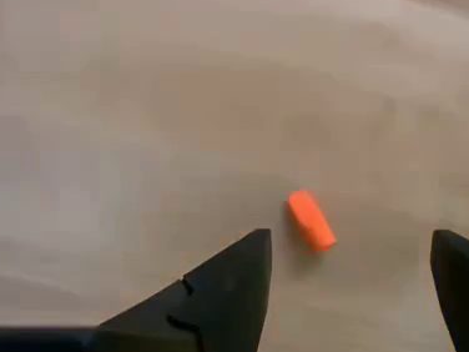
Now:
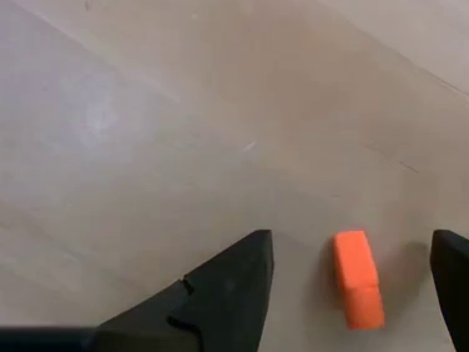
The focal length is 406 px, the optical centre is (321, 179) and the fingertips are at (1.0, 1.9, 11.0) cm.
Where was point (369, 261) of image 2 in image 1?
[316, 209]
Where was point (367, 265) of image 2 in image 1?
[315, 211]
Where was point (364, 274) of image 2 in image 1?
[314, 217]
